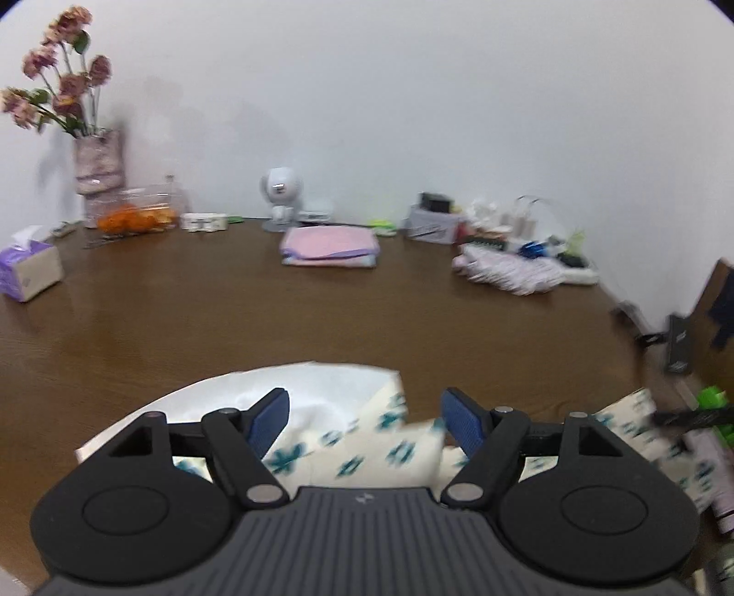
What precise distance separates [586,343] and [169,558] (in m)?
0.525

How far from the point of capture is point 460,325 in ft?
1.439

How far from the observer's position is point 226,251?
551 millimetres

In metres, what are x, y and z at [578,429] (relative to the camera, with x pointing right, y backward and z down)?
(0.059, -0.079, 0.035)

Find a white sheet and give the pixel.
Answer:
[273,382]

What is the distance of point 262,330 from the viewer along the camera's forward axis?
37.2 cm

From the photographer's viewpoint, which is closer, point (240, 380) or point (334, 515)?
point (334, 515)

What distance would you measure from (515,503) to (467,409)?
5.8 centimetres

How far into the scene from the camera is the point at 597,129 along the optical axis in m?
0.592

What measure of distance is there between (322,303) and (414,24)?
614mm

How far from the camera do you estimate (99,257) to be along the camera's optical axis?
1.597ft

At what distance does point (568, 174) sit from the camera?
2.153ft

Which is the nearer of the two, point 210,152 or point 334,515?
point 334,515

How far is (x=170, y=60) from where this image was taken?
1.785ft

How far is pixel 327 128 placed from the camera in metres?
0.652

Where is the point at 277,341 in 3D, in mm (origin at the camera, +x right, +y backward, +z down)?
(-98, -360, 38)

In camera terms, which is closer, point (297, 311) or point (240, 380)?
point (240, 380)

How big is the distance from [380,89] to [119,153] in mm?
642
